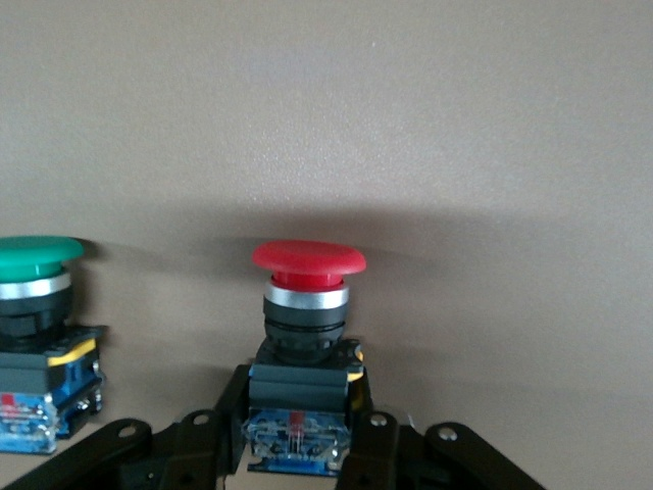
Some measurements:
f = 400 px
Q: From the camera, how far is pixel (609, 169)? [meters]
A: 0.147 meters
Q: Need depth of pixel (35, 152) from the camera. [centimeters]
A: 16.0 centimeters
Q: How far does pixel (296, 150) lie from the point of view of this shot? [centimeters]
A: 15.3 centimeters
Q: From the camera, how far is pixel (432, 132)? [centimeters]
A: 14.9 centimeters
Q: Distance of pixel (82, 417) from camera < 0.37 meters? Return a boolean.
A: true
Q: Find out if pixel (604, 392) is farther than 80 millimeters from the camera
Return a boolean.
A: true
